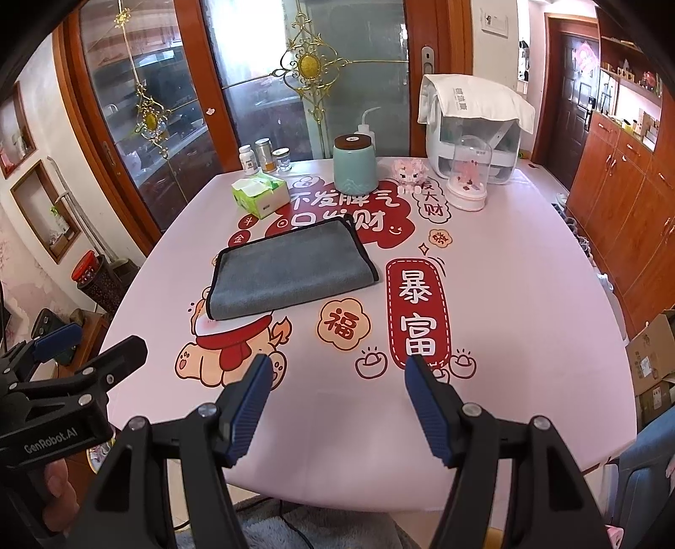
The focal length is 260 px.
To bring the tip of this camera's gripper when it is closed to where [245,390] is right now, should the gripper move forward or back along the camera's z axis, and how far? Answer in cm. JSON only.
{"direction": "back", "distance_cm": 3.9}

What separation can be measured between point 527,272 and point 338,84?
732 mm

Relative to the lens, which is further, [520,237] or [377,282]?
[520,237]

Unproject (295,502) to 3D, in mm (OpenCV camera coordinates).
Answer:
(-55, 268, 243)

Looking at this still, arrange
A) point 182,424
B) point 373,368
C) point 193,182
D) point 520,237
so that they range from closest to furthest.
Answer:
point 182,424 < point 373,368 < point 520,237 < point 193,182

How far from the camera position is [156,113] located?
2.150 ft

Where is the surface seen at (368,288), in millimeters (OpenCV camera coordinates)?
(50, -4, 432)

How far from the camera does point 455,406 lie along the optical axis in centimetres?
7.9

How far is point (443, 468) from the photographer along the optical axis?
0.805 feet

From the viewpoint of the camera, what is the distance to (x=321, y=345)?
1.233 ft

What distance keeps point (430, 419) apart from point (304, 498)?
27.2 cm

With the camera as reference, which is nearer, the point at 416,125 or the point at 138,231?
the point at 416,125

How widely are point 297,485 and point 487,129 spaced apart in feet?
2.70

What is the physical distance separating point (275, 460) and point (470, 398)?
10.72 inches

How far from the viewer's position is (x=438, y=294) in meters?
0.41

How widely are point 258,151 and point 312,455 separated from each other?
821 millimetres

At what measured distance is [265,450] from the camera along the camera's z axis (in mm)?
284

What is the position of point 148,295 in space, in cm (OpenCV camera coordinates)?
(-44.8, 1.1, 49.0)

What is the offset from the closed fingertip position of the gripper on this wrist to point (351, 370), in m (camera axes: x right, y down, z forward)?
(0.017, 0.075, 0.217)

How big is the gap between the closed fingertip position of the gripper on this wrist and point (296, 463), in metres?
0.24

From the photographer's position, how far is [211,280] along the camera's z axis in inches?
18.32

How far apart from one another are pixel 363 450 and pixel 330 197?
1.821 ft

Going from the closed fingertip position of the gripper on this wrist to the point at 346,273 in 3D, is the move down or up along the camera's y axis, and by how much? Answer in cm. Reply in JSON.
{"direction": "up", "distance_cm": 6.5}

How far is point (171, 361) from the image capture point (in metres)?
0.38

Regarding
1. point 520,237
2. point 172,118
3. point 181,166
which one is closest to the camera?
point 520,237

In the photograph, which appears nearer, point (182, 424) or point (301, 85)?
point (182, 424)

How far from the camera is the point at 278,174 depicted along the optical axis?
2.469 ft
